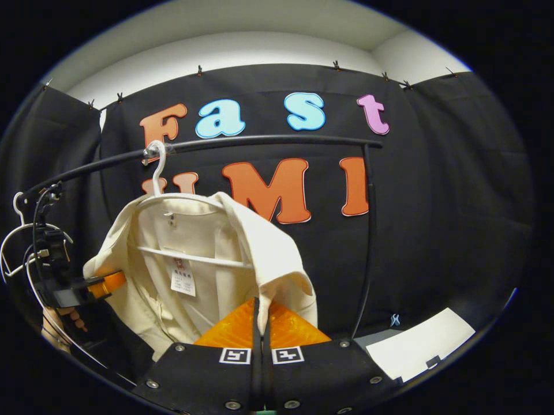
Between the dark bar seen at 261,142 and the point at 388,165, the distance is 87.8 centimetres.
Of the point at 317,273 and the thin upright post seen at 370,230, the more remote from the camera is the point at 317,273.
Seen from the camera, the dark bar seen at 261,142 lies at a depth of 28.8 centimetres.
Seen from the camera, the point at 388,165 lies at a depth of 86.5 centimetres.
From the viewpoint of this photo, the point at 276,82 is 77.8 centimetres away.
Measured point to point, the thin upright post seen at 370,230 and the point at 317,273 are 59.8 centimetres apart.
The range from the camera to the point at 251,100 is 77.9 centimetres.
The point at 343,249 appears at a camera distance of 89.5 centimetres.
